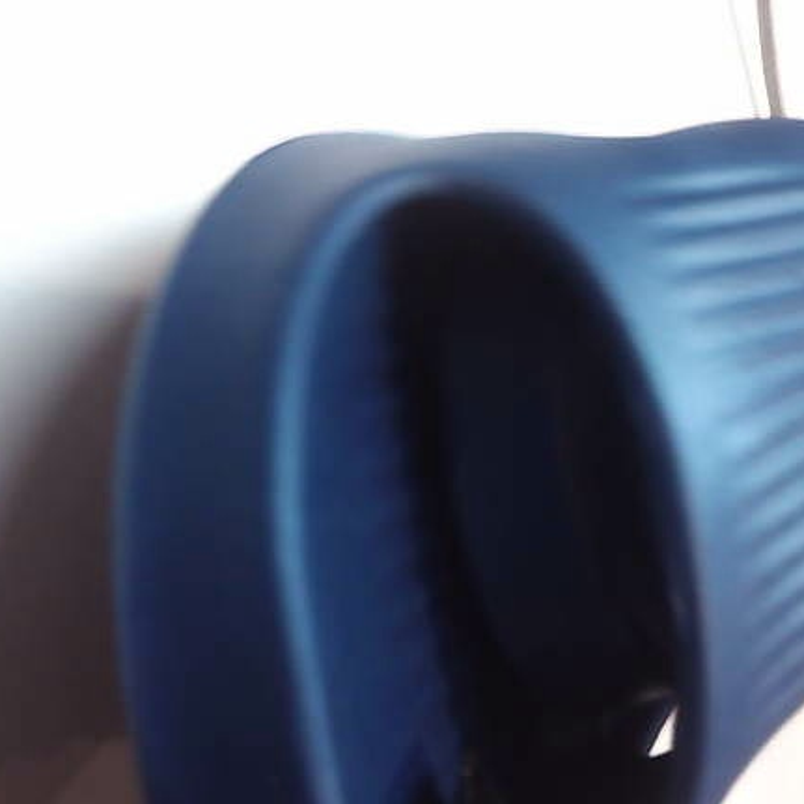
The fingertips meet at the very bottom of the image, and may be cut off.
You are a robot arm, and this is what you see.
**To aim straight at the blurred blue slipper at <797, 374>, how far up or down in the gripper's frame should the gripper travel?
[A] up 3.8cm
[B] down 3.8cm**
[A]

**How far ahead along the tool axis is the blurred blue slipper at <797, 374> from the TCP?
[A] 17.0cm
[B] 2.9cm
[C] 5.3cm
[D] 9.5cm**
[B]

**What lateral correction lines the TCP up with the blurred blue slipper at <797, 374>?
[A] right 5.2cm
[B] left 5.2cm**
[A]

